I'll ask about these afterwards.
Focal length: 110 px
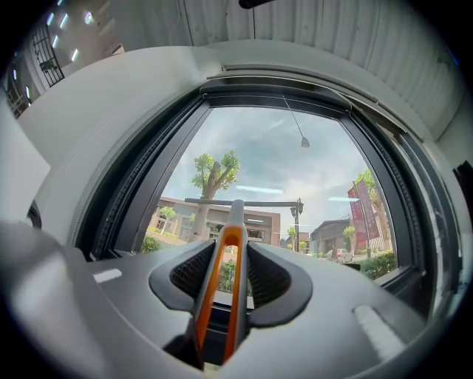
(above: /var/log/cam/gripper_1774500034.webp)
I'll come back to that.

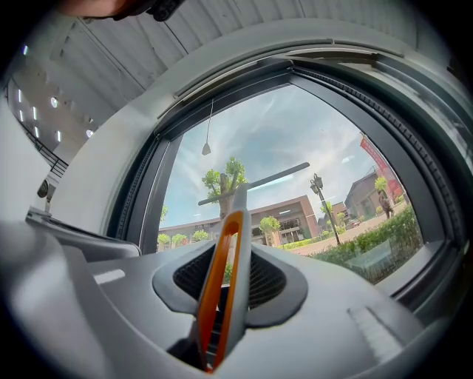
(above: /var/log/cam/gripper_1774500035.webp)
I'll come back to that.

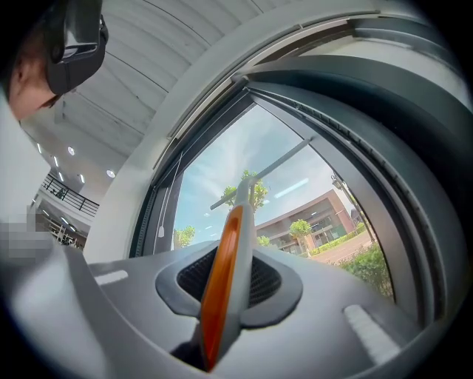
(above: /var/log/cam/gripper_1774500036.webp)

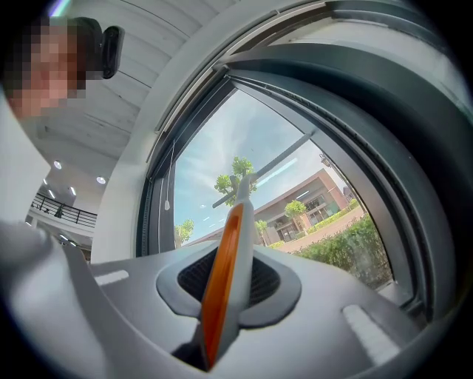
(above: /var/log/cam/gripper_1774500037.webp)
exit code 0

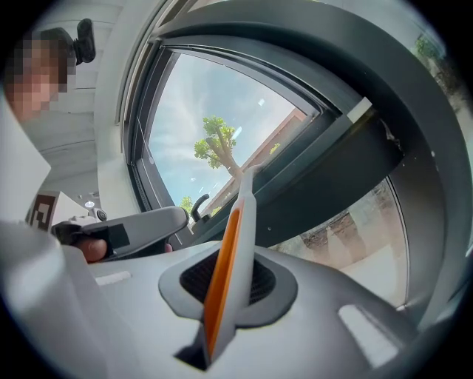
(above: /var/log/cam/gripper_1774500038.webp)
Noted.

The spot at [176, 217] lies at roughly 0.105 m from the camera.
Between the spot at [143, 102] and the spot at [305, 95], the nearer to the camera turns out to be the spot at [305, 95].
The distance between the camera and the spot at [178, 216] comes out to 0.107 m.
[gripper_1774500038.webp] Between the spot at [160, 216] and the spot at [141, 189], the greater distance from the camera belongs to the spot at [141, 189].
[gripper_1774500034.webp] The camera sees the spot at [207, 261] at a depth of 0.081 m.
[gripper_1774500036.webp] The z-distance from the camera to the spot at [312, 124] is 0.137 m.
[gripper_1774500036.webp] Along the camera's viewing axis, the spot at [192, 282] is 0.064 m out.
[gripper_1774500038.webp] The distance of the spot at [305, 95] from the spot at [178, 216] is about 0.210 m.
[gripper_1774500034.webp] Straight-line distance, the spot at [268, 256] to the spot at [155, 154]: 0.352 m.
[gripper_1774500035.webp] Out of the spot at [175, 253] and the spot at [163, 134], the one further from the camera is the spot at [163, 134].
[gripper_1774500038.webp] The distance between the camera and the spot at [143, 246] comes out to 0.075 m.
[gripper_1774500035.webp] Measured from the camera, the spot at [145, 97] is 0.555 m away.
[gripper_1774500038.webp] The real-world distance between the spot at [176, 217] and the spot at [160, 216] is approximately 0.016 m.
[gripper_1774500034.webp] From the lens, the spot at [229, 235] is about 0.101 m away.
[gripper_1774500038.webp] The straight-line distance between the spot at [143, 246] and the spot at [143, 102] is 0.720 m.
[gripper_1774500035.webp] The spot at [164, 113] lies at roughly 0.606 m from the camera.
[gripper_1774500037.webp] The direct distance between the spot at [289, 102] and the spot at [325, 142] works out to 0.090 m.
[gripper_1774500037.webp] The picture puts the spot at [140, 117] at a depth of 0.951 m.
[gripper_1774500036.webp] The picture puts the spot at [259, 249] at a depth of 0.081 m.
